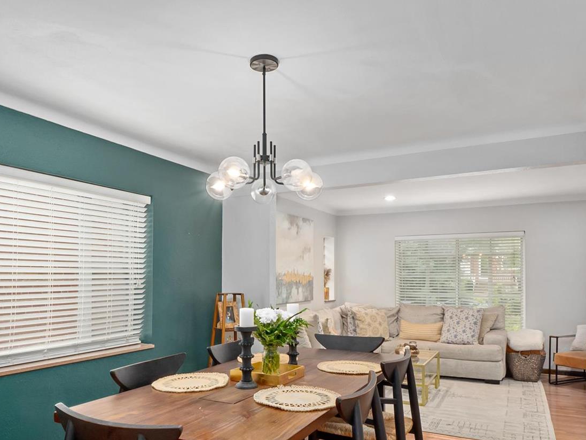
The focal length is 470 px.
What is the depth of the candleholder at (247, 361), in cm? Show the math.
Edges: (245, 326), (246, 389)
Actual size ~ 29.3 cm
Size in the image = sqrt((246 - 245)**2 + (389 - 326)**2) = 63 px
Depth = focal length * actual size / size in the image = 470 * 29.3 / 63 = 218.6 cm
